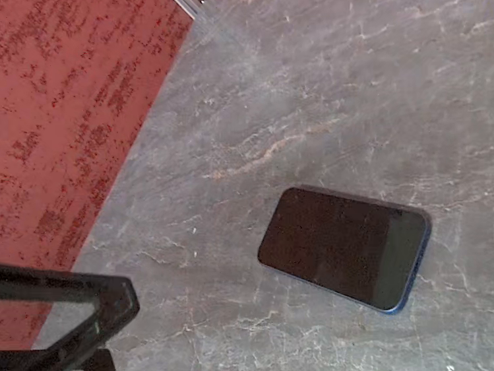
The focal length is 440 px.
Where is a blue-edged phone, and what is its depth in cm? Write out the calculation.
Pixel: (347, 242)
Edge pixels: (326, 289), (362, 198)
Size in pixels = sqrt((362 - 326)^2 + (289 - 198)^2) = 98 px
Actual size ≈ 7.2 cm
Distance from the camera = focal length * actual size / size in pixels = 440 * 7.2 / 98 = 32.3 cm
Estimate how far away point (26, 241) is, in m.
0.614
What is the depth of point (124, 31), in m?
0.697
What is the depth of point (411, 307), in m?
0.298
